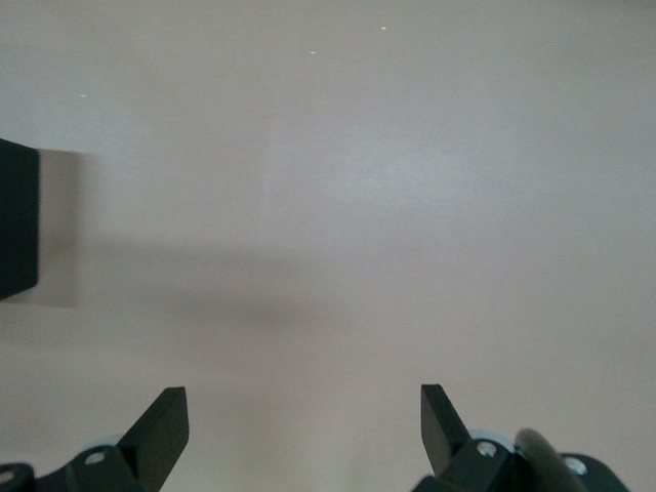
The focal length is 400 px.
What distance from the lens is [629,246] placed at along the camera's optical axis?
632mm

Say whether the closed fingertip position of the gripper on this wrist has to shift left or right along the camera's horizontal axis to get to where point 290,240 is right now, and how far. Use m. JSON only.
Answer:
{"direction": "left", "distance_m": 0.053}

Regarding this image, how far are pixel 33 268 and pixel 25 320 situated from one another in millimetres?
96

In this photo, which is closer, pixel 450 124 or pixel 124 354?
pixel 450 124

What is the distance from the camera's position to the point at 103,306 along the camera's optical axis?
64.9 cm

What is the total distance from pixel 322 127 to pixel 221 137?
0.519ft

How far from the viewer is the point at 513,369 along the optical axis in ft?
2.15

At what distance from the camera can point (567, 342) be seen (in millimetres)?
649

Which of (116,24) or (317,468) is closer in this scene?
(116,24)

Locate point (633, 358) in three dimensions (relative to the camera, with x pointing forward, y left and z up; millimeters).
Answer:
(651, -503, -183)

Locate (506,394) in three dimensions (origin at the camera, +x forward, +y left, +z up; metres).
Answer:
(0.659, -0.295, -0.245)

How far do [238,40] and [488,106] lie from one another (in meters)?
0.40

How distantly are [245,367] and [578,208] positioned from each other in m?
0.60

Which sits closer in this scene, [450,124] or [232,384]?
[450,124]

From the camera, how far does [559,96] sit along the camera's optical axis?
1.999ft

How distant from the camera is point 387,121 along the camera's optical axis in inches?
24.23

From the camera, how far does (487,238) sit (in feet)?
2.08

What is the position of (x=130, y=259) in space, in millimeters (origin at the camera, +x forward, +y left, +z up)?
(641, 325, -20)

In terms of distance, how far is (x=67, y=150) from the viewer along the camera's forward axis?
623 millimetres

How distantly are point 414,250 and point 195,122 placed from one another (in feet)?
1.31

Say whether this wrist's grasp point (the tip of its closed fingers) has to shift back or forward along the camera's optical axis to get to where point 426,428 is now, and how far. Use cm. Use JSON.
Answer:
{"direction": "back", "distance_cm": 2.4}

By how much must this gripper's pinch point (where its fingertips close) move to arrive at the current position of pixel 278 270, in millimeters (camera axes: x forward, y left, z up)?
(477, 74, 24)

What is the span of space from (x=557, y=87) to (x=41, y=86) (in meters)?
0.80

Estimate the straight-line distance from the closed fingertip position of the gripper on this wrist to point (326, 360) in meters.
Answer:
0.51

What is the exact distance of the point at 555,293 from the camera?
2.104ft
